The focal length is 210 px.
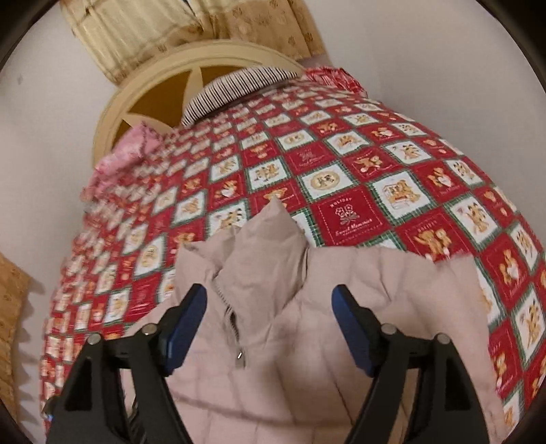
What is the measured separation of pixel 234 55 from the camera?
953 mm

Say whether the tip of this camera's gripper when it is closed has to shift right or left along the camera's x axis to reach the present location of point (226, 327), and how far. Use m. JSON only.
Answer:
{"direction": "left", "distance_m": 0.048}

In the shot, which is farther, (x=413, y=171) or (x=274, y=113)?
(x=274, y=113)

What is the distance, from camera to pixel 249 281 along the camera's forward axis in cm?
21.5

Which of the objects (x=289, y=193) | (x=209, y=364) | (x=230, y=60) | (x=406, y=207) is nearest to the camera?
(x=209, y=364)

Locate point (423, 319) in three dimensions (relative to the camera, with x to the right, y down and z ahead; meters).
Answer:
(0.133, 0.072, 0.128)

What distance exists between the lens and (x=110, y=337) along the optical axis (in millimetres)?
290

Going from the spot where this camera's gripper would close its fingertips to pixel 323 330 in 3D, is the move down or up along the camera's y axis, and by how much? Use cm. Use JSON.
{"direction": "down", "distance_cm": 5.7}

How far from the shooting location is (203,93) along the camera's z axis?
0.885 m

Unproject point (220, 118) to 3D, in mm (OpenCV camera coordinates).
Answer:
(-220, -547, 872)

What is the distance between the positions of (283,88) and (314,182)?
0.829m

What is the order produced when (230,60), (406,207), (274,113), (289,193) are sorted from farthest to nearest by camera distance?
1. (230,60)
2. (274,113)
3. (289,193)
4. (406,207)

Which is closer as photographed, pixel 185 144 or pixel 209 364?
pixel 209 364

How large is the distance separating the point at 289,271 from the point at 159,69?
1.466 metres

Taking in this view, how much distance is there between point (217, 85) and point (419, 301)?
1.177 metres

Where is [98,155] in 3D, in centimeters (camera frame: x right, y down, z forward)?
(-131.5, -60.7, 114.6)

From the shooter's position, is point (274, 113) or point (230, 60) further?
point (230, 60)

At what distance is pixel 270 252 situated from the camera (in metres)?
0.217

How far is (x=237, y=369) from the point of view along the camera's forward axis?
0.187m

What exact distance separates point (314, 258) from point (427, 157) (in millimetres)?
313

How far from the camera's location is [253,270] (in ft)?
0.707

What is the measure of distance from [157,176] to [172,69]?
886 mm

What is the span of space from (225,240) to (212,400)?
20.2 centimetres

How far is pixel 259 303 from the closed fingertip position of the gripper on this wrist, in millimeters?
89

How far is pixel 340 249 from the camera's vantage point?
0.745ft

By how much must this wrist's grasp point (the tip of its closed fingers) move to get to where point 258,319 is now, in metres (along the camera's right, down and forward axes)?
(-0.009, 0.055, 0.080)

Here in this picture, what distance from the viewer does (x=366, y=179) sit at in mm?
309
